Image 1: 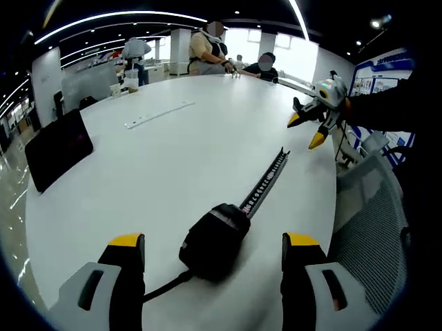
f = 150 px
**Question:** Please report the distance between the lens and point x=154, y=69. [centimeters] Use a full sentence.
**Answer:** The range from the camera to point x=154, y=69 is 262.5 centimetres.

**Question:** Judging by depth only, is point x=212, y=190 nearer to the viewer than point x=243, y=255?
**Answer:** no

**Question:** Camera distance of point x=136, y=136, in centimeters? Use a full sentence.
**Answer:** From the lens, point x=136, y=136 is about 35.5 centimetres away.

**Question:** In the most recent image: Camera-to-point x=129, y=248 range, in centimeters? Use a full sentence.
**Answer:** The photo places point x=129, y=248 at a depth of 7.5 centimetres.

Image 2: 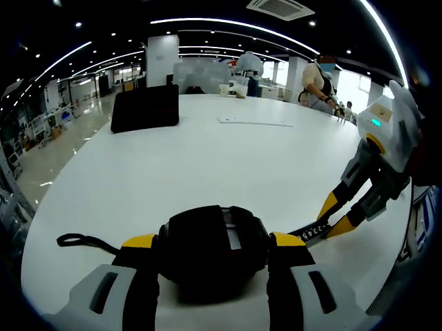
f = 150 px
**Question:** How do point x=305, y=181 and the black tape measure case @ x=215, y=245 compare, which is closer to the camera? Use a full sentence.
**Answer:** In this photo, of point x=305, y=181 and the black tape measure case @ x=215, y=245, the one closer to the camera is the black tape measure case @ x=215, y=245.

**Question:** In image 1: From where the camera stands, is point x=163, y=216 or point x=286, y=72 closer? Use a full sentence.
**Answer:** Point x=163, y=216 and point x=286, y=72 differ in depth, and the closer of them is point x=163, y=216.

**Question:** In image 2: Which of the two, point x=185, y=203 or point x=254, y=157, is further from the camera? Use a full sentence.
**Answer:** Of point x=185, y=203 and point x=254, y=157, the one farther from the camera is point x=254, y=157.

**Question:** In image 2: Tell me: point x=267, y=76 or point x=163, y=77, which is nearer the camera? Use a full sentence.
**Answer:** Of point x=267, y=76 and point x=163, y=77, the camera is closer to point x=163, y=77.

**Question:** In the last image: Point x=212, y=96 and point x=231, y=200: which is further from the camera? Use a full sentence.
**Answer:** In terms of distance to the camera, between point x=212, y=96 and point x=231, y=200 the larger belongs to point x=212, y=96.

